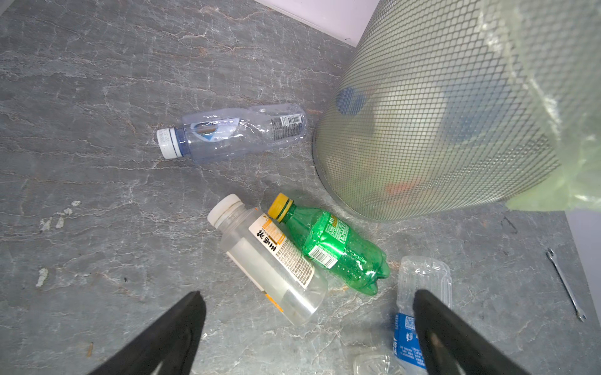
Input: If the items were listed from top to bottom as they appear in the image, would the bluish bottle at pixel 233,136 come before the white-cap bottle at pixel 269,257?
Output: yes
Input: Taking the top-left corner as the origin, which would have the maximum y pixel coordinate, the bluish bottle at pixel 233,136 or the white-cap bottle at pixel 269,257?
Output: the white-cap bottle
